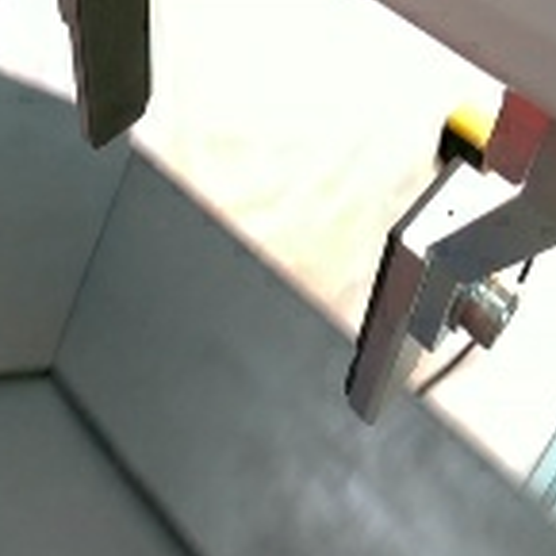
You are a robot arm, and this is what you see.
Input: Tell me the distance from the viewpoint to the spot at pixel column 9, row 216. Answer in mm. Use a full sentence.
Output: In camera coordinates, the spot at pixel column 9, row 216 has a depth of 503 millimetres.
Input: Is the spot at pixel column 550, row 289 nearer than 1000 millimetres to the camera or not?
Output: Yes.
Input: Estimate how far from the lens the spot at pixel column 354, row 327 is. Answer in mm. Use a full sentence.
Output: The distance between the lens and the spot at pixel column 354, row 327 is 633 millimetres.
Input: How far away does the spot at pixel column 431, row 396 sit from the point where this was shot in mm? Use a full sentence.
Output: In camera coordinates, the spot at pixel column 431, row 396 has a depth of 606 millimetres.
